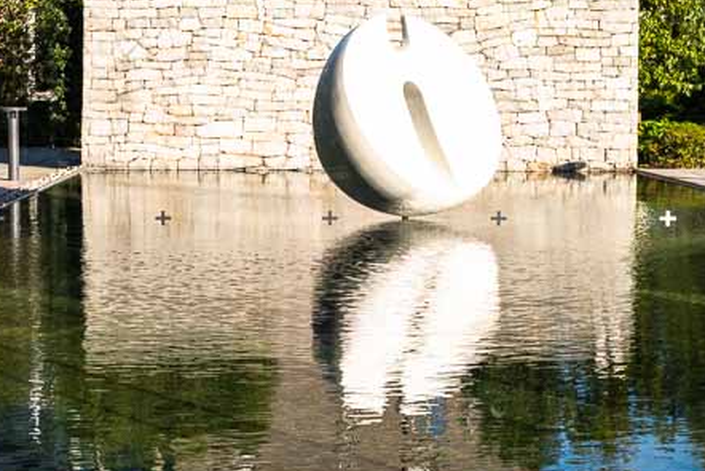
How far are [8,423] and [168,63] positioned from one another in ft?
68.1

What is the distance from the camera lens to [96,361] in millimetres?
8856

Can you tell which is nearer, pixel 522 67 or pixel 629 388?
pixel 629 388

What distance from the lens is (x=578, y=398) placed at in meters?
8.03

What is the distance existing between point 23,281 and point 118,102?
15.9 m

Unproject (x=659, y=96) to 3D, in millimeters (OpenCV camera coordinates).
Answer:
(5970, -2698, 29874)

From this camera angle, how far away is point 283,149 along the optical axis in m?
27.7

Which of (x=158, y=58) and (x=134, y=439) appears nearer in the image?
(x=134, y=439)

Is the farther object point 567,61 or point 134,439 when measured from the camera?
point 567,61

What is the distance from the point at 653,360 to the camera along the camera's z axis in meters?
9.18

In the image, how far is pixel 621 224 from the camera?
17.7m

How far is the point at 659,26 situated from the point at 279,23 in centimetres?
766

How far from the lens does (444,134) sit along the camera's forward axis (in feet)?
55.4

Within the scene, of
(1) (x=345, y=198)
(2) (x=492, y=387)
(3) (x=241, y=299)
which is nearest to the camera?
(2) (x=492, y=387)

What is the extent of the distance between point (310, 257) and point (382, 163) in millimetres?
2784

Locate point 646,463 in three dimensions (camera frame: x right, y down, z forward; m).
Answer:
(1.29, 1.00, 6.71)

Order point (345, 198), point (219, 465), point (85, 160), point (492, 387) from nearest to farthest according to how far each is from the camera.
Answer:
point (219, 465) → point (492, 387) → point (345, 198) → point (85, 160)

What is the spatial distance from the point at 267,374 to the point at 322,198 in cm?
1260

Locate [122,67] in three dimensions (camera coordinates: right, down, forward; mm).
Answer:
(-4158, -3021, 27636)

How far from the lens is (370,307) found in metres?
11.0

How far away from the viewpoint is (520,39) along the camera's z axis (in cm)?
2773

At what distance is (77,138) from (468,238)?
17507 millimetres

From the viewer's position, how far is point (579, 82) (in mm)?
27844
